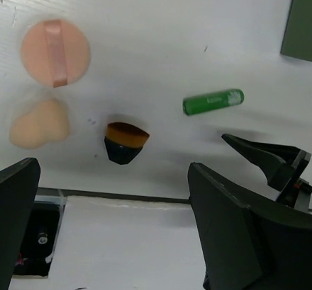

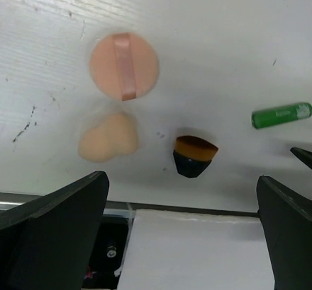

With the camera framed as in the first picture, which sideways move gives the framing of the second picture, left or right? left
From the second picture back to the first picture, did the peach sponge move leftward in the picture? yes
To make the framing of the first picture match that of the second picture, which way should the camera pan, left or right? left
